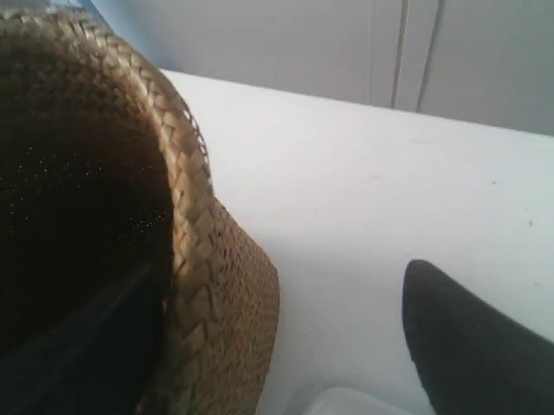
How far does pixel (x=316, y=43) lie from the point of view of this shot? (in centimeters) Round it. Return JSON.
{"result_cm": 87}
Tell me the distance from the camera to pixel (x=439, y=74). (in centimeters) Round it. Return JSON.
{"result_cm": 82}
how far apart pixel (x=456, y=150) and pixel (x=316, y=43)
(in centimeters) Round it. Return JSON.
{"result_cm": 55}
What's the depth of pixel (x=456, y=150) in this frame? (in centimeters) Round it. Return JSON.
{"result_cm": 39}
Please tell me the depth of pixel (x=301, y=207) as seen from the camera. (in centimeters) Round it. Return JSON.
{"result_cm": 39}
